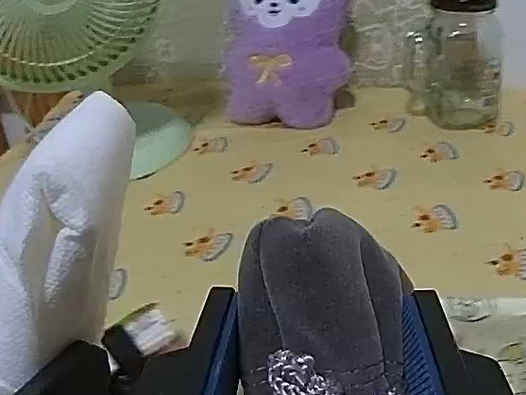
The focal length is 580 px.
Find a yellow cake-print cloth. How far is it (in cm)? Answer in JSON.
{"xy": [468, 210], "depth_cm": 47.7}
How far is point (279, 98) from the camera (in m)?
0.63
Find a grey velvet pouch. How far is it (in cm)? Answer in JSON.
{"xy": [322, 314], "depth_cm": 10.8}
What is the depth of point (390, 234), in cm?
45.5
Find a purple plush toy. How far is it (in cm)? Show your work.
Position in the image: (289, 30)
Edges: (228, 28), (345, 26)
Span in pixels = sqrt((345 - 228)**2 + (28 - 26)**2) = 117 px
Actual span ~ 13.1 cm
Depth = focal length * actual span / span in pixels = 580 * 13.1 / 117 = 64.9 cm
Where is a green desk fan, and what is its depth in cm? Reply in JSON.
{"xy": [53, 2], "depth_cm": 42.8}
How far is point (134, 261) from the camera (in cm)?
44.4
